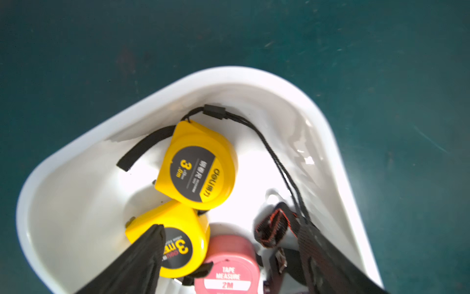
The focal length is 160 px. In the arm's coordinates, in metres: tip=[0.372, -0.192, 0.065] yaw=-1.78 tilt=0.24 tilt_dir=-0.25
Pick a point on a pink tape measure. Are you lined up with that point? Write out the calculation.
Pink tape measure: pixel (234, 276)
Where the gripper would land: (232, 189)
Offset right in the image ≈ 0.001 m
Offset up in the image ≈ -0.067 m
Image right, in the arm's axes = (cos(yaw), sin(yaw)) = (cos(-1.78), sin(-1.78)) = (-0.208, -0.978)
Image up, in the arm's axes = (-sin(yaw), cos(yaw)) = (0.978, -0.208)
Move = offset right × image right + offset up × image up = 0.001 × (-0.208, -0.978) + (-0.067) × (0.978, -0.208) = (-0.066, 0.013) m
Target = tip + move = (0.372, -0.192) + (-0.066, 0.013) = (0.306, -0.179) m
Distance to move = √((-0.066)² + 0.013²) = 0.067 m
Lined up (within 0.02 m)? 0.067 ≥ 0.02, so no
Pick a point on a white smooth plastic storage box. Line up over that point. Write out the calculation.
White smooth plastic storage box: pixel (79, 200)
Where the gripper would land: (232, 189)
Offset right in the image ≈ -0.100 m
Offset up in the image ≈ 0.014 m (measured in the arm's xy plane; from this camera angle, the point appears below the landing spot)
Image right, in the arm's axes = (cos(yaw), sin(yaw)) = (cos(-1.78), sin(-1.78)) = (-0.208, -0.978)
Image up, in the arm's axes = (-sin(yaw), cos(yaw)) = (0.978, -0.208)
Move = offset right × image right + offset up × image up = -0.100 × (-0.208, -0.978) + 0.014 × (0.978, -0.208) = (0.034, 0.095) m
Target = tip + move = (0.372, -0.192) + (0.034, 0.095) = (0.406, -0.097) m
Distance to move = √(0.034² + 0.095²) = 0.101 m
Lined up before moving (within 0.02 m)? 0.101 ≥ 0.02, so no
